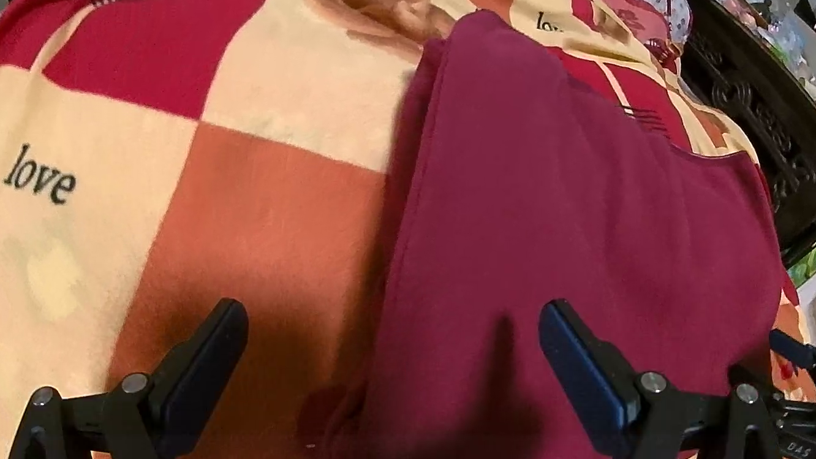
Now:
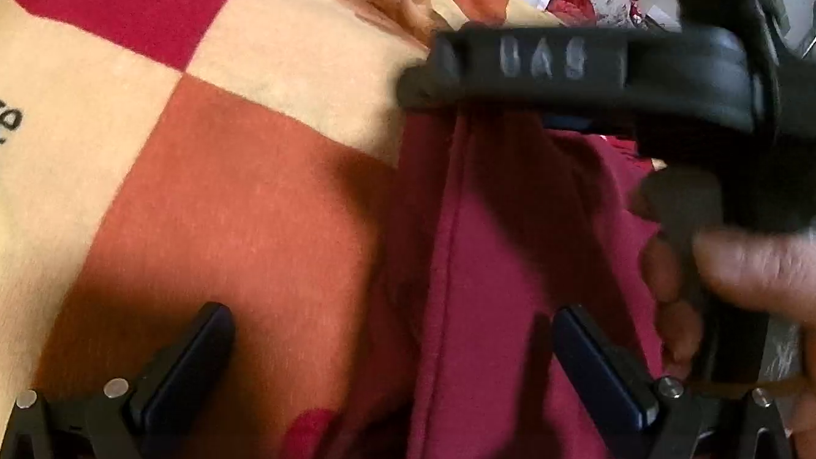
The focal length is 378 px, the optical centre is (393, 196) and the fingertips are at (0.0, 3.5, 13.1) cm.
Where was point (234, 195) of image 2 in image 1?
[251, 220]
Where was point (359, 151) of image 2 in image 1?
[356, 166]
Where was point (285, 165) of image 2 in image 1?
[291, 189]
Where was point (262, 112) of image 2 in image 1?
[268, 145]
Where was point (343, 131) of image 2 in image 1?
[341, 150]
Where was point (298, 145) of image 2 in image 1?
[301, 170]
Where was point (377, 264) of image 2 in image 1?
[376, 267]
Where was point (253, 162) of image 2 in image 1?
[264, 190]
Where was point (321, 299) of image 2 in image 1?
[330, 299]
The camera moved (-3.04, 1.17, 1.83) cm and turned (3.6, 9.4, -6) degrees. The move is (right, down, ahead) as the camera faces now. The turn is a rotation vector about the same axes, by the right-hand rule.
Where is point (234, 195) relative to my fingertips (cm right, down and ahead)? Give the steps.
Same point in image 1: (251, 220)
Lens distortion: small
Corrected for the turn = (251, 220) rotated by (-3.6, -9.4, 6) degrees = (171, 227)
Disparity in x = 171 - 234 = -63 px
Pixels from centre = 171 - 393 = -222 px
Depth = (focal length × move right - pixels from centre × move ahead) / disparity = (378 × (-3.04) - (-222) × 1.83) / (-63) = (-1149.12 - (-406.26)) / (-63) = -742.86 / (-63) = 11.8 cm
Right of the camera ≈ -5.3 cm
Down from the camera ≈ 0.0 cm
From the fingertips = (right, down, depth) - fingertips = (-5.3, 0.0, 11.8) - (0.0, 3.5, 13.1) = (-5.3, -3.5, -1.3) cm
Between the fingers? no
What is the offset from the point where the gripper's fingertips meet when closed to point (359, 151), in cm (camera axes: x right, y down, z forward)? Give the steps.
Same point in image 1: (356, 166)
Lens distortion: small
Corrected for the turn = (356, 166) rotated by (-3.6, -9.4, 6) degrees = (294, 182)
Disparity in x = 294 - 359 = -65 px
Pixels from centre = 294 - 393 = -99 px
Depth = (focal length × move right - pixels from centre × move ahead) / disparity = (378 × (-3.04) - (-99) × 1.83) / (-65) = (-1149.12 - (-181.17)) / (-65) = -967.95 / (-65) = 14.9 cm
Right of the camera = (x - centre x) × depth / focal length = (359 - 393) × 14.9 / 378 = -1.3 cm
Down from the camera = (y - centre y) × depth / focal length = (151 - 196) × 14.9 / 378 = -1.8 cm
From the fingertips = (right, down, depth) - fingertips = (-1.3, -1.8, 14.9) - (0.0, 3.5, 13.1) = (-1.3, -5.3, 1.8) cm
Between the fingers? no
